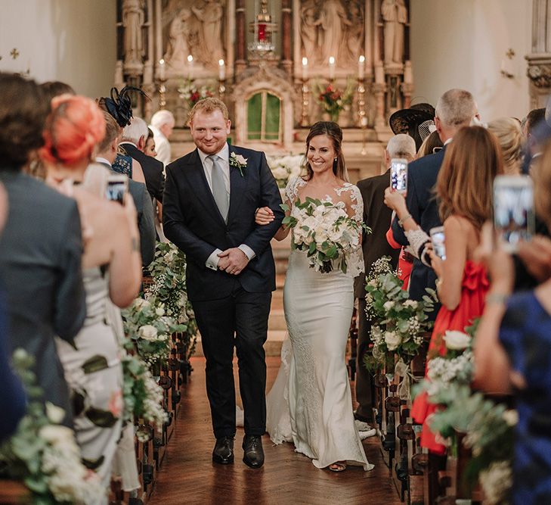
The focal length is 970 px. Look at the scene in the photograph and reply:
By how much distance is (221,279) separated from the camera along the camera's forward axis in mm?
5574

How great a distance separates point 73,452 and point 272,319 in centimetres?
742

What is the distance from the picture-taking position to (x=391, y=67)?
47.5ft

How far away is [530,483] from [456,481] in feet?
4.40

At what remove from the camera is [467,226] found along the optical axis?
3.71 m

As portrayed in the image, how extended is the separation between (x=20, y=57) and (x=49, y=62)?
107cm

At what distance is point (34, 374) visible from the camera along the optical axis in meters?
2.64

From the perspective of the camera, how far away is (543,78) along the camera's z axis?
32.1ft

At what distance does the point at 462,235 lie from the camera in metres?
3.69

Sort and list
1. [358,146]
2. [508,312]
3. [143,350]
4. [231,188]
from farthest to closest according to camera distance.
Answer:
[358,146] > [231,188] > [143,350] > [508,312]

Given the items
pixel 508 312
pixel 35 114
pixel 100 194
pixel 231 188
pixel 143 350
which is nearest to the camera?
pixel 508 312

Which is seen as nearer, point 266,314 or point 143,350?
point 143,350

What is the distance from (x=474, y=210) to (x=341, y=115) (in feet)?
36.4

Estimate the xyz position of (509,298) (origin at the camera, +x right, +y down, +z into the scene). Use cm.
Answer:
(53, 10, 221)

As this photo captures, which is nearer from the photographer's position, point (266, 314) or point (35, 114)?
point (35, 114)

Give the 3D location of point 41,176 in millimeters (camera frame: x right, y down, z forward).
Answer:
(-822, -269, 3414)

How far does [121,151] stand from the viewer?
21.7 ft

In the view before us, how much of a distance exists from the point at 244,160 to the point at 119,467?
238 centimetres

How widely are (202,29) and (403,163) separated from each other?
1115 cm

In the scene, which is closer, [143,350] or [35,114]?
[35,114]

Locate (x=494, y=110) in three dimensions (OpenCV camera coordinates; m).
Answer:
(2.51, -1.62, 11.11)

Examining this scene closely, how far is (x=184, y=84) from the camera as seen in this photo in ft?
46.9

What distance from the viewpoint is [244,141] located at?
14102mm
